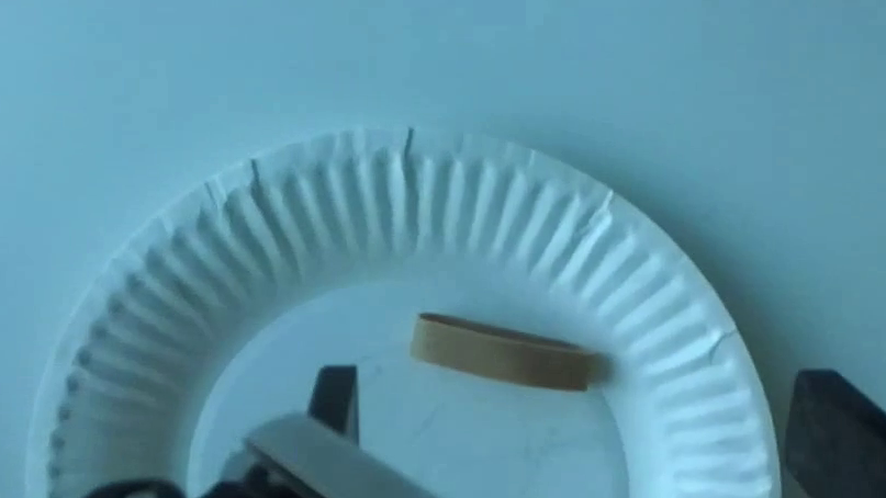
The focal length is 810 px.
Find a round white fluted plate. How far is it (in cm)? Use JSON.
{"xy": [379, 226], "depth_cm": 24.9}
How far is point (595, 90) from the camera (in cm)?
23.8
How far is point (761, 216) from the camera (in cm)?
24.2
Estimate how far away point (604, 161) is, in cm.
24.2
